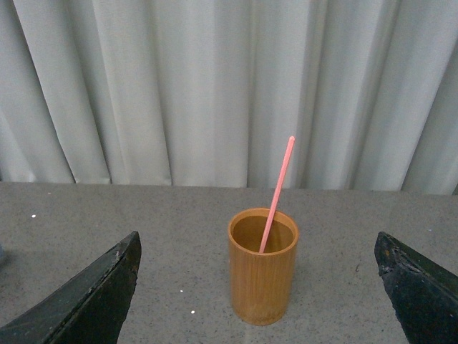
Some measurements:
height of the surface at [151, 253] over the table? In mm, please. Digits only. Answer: 0
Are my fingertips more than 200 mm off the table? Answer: Yes.
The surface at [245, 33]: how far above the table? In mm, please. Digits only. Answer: 313
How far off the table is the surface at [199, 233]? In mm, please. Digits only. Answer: 0
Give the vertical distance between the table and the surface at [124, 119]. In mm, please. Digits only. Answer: 163
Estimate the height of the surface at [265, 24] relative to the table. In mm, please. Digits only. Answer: 326
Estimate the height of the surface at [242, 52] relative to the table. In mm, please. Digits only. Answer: 282
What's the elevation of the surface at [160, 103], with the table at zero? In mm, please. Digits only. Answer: 188
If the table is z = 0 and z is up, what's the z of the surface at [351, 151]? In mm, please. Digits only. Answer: 88
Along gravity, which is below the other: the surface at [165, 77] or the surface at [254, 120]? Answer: surface at [254, 120]
